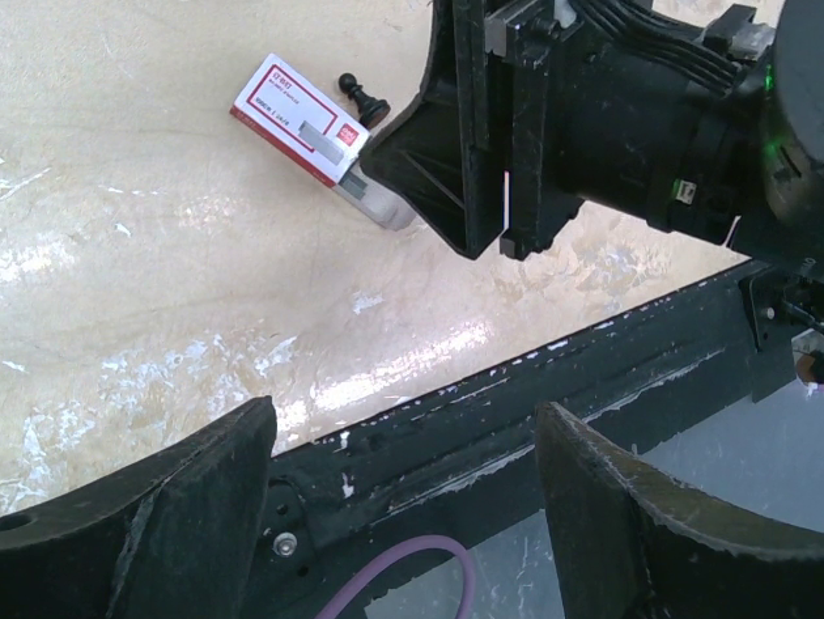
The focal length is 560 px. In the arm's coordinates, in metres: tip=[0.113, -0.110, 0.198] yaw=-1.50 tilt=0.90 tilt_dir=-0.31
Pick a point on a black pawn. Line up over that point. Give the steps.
Black pawn: pixel (374, 109)
Where the gripper would land: (274, 349)
Error right in the image ≈ 0.052 m
Error up in the image ≈ 0.138 m
Image right, in the arm's axes = (cos(yaw), sin(yaw)) = (cos(-1.50), sin(-1.50)) = (0.071, -0.997)
Image up, in the arm's axes = (-sin(yaw), cos(yaw)) = (0.997, 0.071)
Move = error right × image right + error up × image up = 0.052 × (0.071, -0.997) + 0.138 × (0.997, 0.071) = (0.141, -0.042) m
Target = tip + move = (0.113, -0.110) + (0.141, -0.042) = (0.254, -0.152) m
Distance to move = √(0.141² + (-0.042)²) = 0.147 m
Lined up already (within 0.02 m)? 0.147 ≥ 0.02, so no
